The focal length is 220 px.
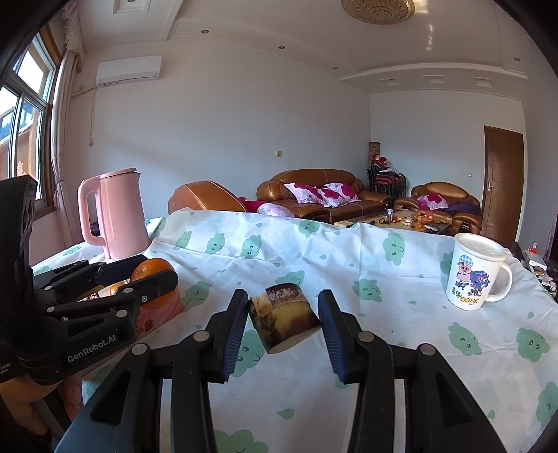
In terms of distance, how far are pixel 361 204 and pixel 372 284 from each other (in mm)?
2875

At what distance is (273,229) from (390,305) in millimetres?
277

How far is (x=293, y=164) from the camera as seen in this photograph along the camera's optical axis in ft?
10.32

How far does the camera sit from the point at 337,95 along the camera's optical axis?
3299 millimetres

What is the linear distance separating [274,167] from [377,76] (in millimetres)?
2767

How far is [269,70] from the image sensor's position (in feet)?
8.02

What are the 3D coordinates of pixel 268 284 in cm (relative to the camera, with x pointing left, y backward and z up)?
(2.1, -33.4, -7.0)

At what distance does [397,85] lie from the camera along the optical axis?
9.794 feet

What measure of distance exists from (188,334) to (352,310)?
0.20 meters

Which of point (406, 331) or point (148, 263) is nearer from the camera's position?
point (148, 263)

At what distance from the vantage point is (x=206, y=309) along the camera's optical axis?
26.7 centimetres

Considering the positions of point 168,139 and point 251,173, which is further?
point 251,173

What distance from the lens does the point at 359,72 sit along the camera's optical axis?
2.90 meters

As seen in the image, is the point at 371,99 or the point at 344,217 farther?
the point at 371,99

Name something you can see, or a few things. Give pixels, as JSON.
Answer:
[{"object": "white cartoon mug", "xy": [476, 275]}]

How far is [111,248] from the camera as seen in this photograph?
1.351 feet

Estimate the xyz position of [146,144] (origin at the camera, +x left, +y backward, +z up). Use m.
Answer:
(1.526, -1.894, 1.084)

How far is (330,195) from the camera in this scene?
2.81m
